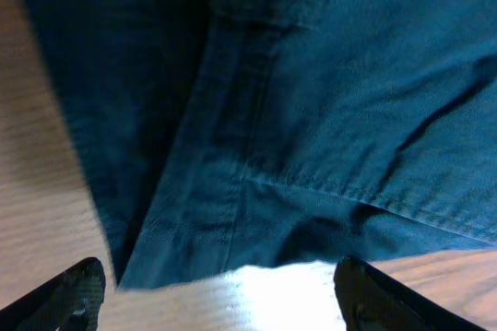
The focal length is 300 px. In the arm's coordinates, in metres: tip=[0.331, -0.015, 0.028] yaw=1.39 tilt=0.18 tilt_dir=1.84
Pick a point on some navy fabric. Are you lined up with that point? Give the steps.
Navy fabric: pixel (290, 124)
Spot straight below the gripper: (204, 210)
Offset right in the picture ≈ 0.036 m
Offset up in the picture ≈ 0.037 m
Picture right, in the arm's axes = (cos(yaw), sin(yaw)) = (cos(1.39), sin(1.39)) = (0.180, 0.984)
Picture up, in the arm's axes = (-sin(yaw), cos(yaw)) = (-0.984, 0.180)
Move = offset right * picture right + offset up * picture up = 0.036 * (0.180, 0.984) + 0.037 * (-0.984, 0.180) = (-0.030, 0.042) m
New position = tip + move = (0.331, -0.015) + (-0.030, 0.042) = (0.301, 0.027) m
Length of the move = sqrt((-0.030)^2 + 0.042^2) = 0.052 m
Lined up (within 0.02 m)? 0.052 >= 0.02, so no
